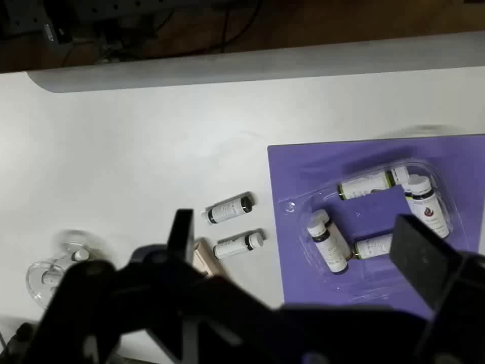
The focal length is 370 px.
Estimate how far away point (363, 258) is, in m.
0.51
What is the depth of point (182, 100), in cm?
51.4
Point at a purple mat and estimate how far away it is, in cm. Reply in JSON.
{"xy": [301, 172], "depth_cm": 50.6}
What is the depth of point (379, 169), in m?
0.46
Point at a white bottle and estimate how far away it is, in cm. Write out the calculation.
Pixel: (234, 245)
Edges: (213, 253), (262, 238)
Size in pixels = √((262 - 213)² + (253 - 238)²) = 51 px
Real size ≈ 8.3 cm
Depth = focal length · real size / size in pixels = 370 · 8.3 / 51 = 60.2 cm
